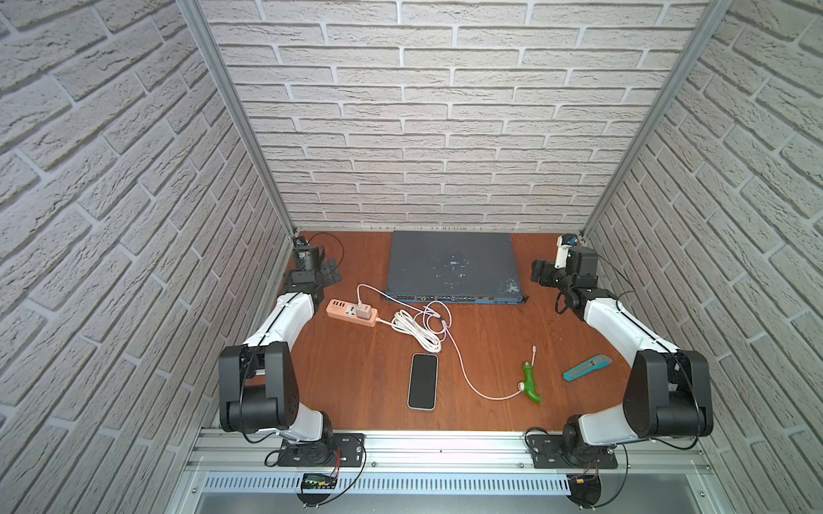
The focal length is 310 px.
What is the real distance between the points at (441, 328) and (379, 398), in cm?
26.9
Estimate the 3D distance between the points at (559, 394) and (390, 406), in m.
0.459
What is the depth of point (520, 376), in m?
0.877
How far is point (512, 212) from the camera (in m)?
1.209
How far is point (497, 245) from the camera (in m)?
1.132
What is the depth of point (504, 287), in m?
1.016
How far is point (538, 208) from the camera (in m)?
1.192
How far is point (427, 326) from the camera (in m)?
0.956
